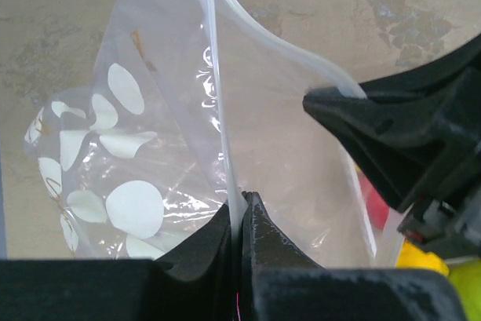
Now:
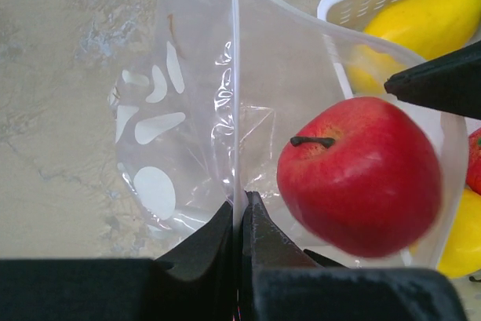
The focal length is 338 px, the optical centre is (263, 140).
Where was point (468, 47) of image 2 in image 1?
moved
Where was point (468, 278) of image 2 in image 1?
hidden
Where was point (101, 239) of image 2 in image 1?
hidden
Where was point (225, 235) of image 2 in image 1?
on the gripper
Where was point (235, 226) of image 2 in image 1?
on the gripper
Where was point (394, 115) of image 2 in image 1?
moved
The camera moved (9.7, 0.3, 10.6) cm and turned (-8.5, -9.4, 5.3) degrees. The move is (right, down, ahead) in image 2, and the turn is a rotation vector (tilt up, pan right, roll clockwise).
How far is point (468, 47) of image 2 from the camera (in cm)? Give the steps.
Same point in image 1: it moved, so can't triangulate
Depth ≈ 11.7 cm
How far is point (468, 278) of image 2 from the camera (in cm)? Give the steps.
Same point in image 1: hidden, so can't triangulate
Depth ≈ 30.3 cm
